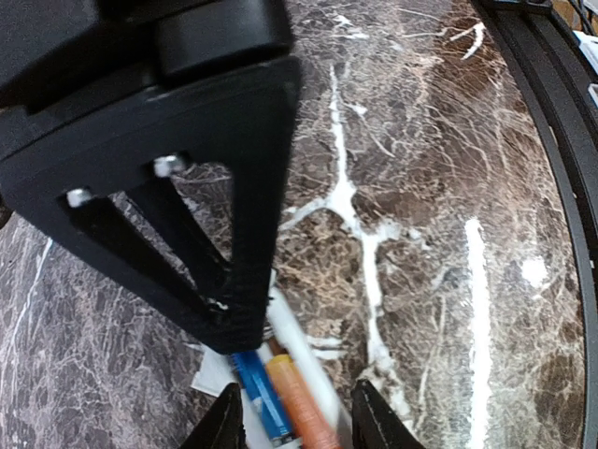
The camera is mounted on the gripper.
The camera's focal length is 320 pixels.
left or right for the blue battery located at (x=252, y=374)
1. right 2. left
2.
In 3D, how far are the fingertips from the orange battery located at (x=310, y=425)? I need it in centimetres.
1.2 centimetres
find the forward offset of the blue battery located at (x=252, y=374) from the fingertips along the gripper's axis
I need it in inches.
0.5 inches
